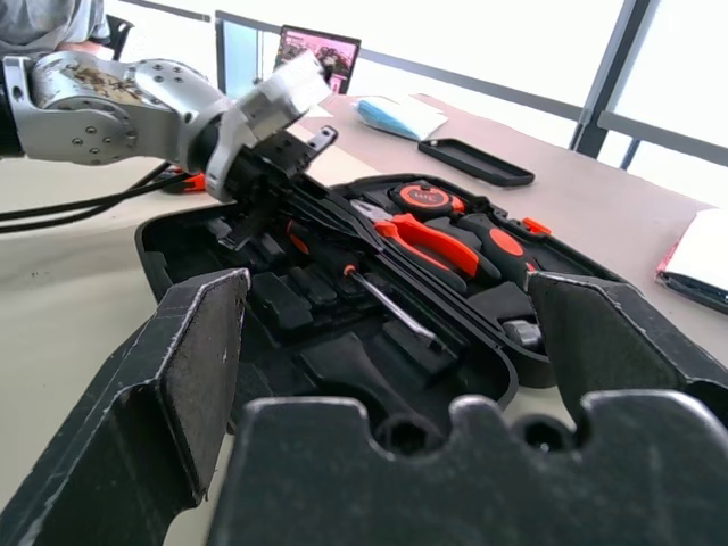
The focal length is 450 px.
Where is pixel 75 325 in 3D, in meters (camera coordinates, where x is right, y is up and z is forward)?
(-0.162, -0.032, 0.255)

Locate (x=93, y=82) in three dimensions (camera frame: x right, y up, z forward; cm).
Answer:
(-15.8, 11.2, 26.7)

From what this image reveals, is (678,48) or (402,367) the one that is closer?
(402,367)

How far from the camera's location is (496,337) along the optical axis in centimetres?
25.6

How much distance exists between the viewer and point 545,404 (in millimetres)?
248

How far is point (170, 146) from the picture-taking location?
0.961 ft

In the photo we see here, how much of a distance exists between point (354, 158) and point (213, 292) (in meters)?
0.52

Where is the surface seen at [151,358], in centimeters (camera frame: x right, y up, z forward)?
(-2.8, -1.2, 6.2)

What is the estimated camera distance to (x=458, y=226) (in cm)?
38.1

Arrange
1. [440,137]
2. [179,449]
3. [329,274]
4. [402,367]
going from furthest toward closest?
[440,137] → [329,274] → [402,367] → [179,449]

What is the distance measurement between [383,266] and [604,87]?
0.77 metres

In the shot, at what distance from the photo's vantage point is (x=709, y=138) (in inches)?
29.97

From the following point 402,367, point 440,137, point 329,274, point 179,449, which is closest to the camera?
point 179,449

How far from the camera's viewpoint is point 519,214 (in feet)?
1.61

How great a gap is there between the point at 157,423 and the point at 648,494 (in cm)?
5.7

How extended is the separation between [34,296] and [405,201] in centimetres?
28.0

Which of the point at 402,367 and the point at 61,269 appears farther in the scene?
the point at 61,269

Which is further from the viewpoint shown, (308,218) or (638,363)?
(308,218)

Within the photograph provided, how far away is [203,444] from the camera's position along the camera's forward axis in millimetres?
69

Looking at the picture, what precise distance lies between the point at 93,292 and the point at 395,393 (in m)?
0.20

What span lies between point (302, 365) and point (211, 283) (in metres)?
0.16

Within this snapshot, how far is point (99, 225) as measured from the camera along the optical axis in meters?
0.34

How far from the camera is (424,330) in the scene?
0.842 feet
